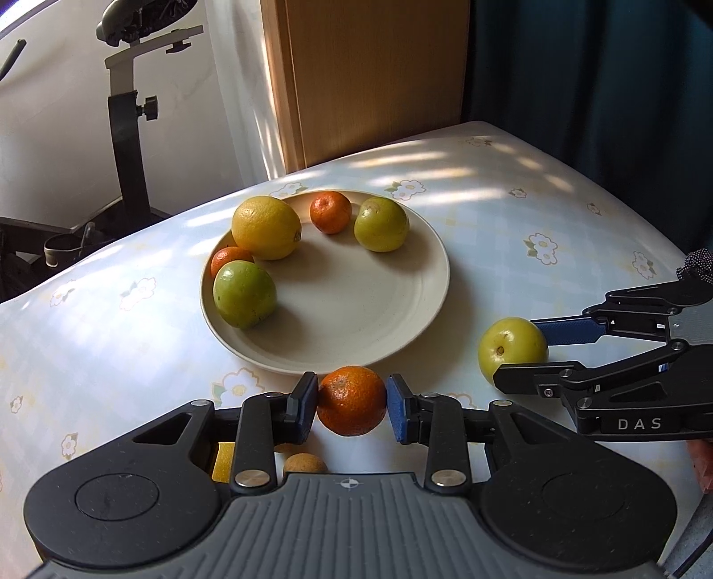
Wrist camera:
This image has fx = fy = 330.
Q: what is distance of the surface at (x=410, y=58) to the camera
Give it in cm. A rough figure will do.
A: approx. 39cm
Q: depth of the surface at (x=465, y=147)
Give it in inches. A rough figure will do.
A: approx. 17in
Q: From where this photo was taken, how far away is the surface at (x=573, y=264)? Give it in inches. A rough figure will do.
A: approx. 11in
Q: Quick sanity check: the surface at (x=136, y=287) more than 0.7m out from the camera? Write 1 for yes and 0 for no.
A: 0
